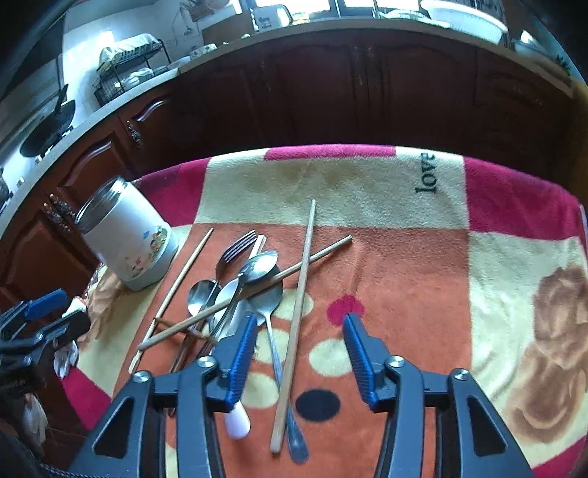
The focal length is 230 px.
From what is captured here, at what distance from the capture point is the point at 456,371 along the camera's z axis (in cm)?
6.6

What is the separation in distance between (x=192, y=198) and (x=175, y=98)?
893mm

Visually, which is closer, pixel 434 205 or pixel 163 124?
pixel 434 205

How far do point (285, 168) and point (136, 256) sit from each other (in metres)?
0.208

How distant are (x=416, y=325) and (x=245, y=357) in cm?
14.3

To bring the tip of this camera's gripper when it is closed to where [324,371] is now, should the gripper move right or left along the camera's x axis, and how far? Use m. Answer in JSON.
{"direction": "right", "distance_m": 0.021}

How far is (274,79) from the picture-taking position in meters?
0.683

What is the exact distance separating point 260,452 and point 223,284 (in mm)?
166

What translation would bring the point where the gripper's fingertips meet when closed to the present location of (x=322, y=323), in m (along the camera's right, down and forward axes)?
(0.021, 0.016, 0.056)

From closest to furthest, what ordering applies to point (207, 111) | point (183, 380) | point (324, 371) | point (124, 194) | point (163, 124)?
1. point (183, 380)
2. point (324, 371)
3. point (124, 194)
4. point (163, 124)
5. point (207, 111)

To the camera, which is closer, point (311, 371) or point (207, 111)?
point (311, 371)

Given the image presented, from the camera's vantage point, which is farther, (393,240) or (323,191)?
(323,191)

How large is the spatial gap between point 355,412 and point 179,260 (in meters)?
0.260

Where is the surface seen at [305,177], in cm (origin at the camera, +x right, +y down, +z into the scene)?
(1.1, -9.7, 25.0)

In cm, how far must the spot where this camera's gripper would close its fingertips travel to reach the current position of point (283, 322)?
6.7

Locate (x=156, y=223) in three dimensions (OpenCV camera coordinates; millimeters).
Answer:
(-174, -47, 242)

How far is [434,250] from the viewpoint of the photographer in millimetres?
192

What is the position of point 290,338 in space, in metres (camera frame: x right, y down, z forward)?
(-0.004, 0.061, 0.173)

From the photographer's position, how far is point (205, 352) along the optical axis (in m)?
0.184

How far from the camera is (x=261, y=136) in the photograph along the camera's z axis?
940mm

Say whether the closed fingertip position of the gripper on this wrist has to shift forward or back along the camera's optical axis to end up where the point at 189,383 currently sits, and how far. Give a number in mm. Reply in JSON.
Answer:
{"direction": "back", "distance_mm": 65}

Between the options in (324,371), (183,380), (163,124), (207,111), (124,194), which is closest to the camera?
(183,380)

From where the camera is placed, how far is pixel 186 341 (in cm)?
19.1

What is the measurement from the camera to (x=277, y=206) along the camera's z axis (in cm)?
25.9

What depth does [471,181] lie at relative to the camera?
0.609 ft

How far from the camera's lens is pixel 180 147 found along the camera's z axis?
88.0 cm

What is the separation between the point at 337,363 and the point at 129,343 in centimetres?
24.1
